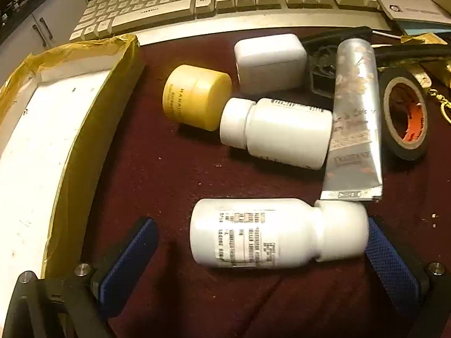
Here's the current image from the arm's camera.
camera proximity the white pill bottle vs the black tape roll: The white pill bottle.
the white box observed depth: 6.0 in.
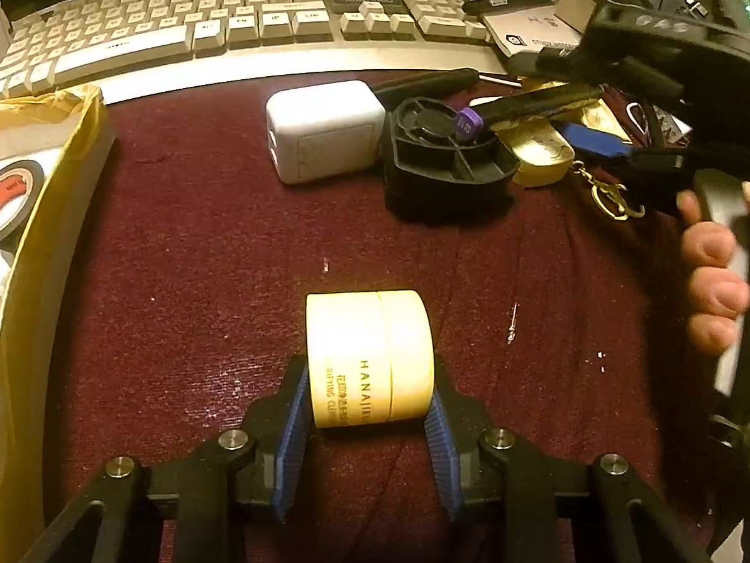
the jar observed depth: 4.1 in.
